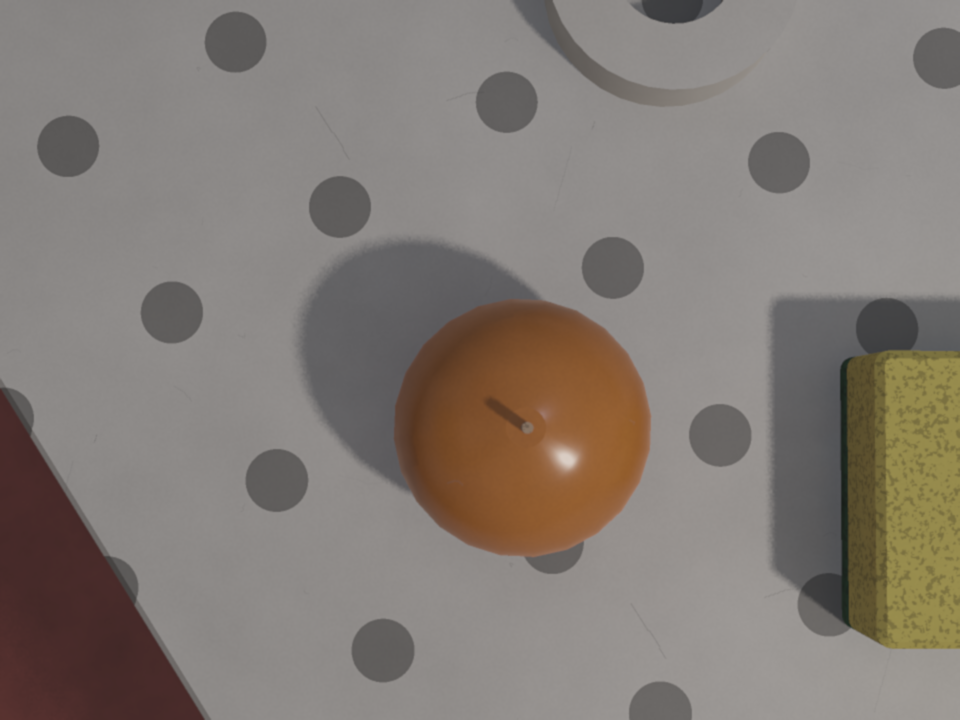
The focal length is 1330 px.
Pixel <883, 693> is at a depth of 0.356 m.
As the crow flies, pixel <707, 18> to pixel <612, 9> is 0.025 m.
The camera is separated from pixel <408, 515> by 0.358 m.
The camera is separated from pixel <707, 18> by 0.345 m.
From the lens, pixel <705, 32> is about 0.345 m away.
